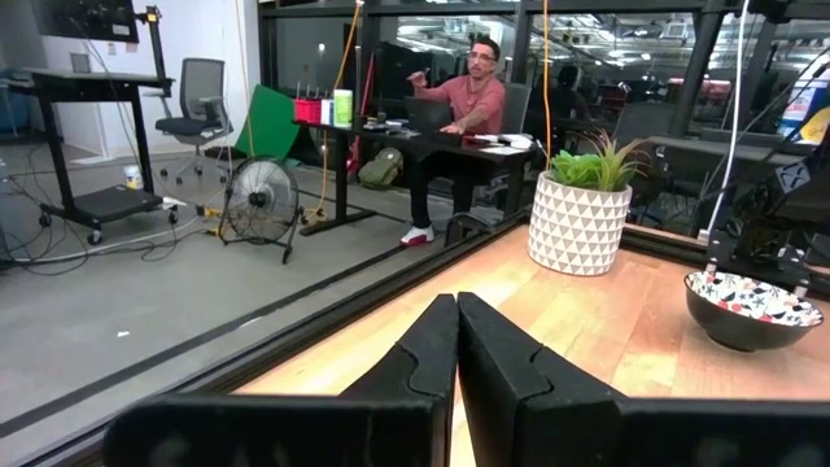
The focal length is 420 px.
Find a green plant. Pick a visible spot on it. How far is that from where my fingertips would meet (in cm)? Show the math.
Where the fingertips would meet: pixel (457, 312), depth ≈ 11.0 cm
Green plant: pixel (601, 170), depth ≈ 58.4 cm
Forward = object depth - fingertip depth = 58.4 - 11.0 = 47.4 cm
Right of the fingertips ≈ 24.5 cm
Down from the fingertips ≈ -11.4 cm
Distance = √(forward² + right² + down²) = √(47.4² + 24.5² + (-11.4)²) = 54.6 cm
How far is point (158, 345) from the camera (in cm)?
165.0
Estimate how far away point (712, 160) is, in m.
1.06
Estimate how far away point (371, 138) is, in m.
2.30
